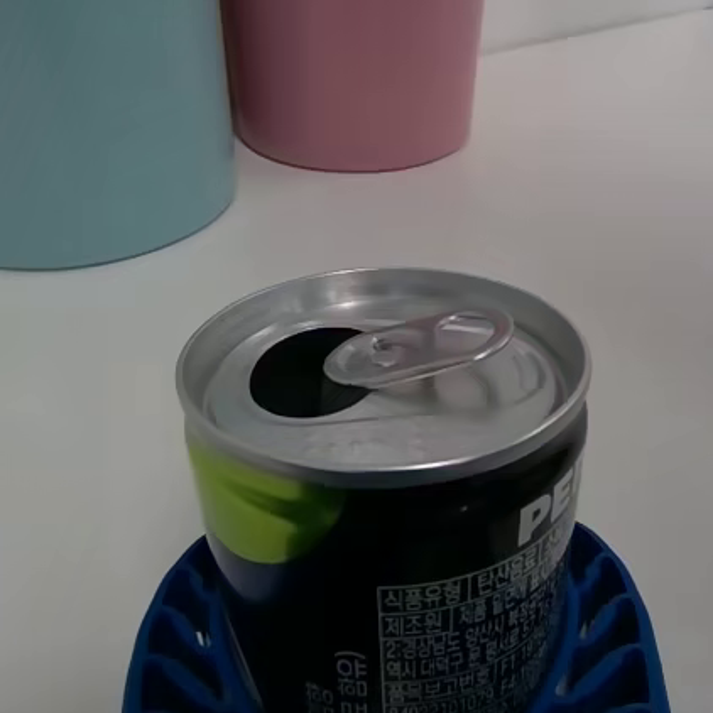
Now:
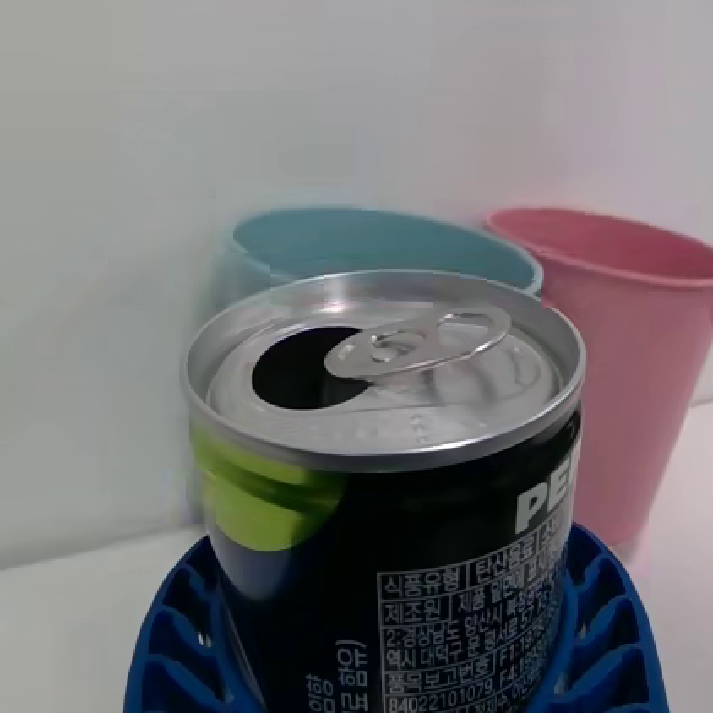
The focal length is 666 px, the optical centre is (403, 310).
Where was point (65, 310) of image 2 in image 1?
out of view
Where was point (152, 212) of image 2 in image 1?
out of view
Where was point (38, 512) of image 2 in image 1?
out of view
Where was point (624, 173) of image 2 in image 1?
out of view
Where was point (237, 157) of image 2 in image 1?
out of view
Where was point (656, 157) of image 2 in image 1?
out of view
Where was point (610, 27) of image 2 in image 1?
out of view
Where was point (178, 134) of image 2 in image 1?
out of view
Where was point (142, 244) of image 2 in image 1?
out of view
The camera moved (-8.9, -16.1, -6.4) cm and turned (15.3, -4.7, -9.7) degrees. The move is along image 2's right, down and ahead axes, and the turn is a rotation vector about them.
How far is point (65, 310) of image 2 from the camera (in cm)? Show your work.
Match in image 1: out of view, so can't triangulate
Depth by eye ≈ 36.7 cm
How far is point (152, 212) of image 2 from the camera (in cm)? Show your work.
Match in image 1: out of view, so can't triangulate
Depth by eye ≈ 37.0 cm
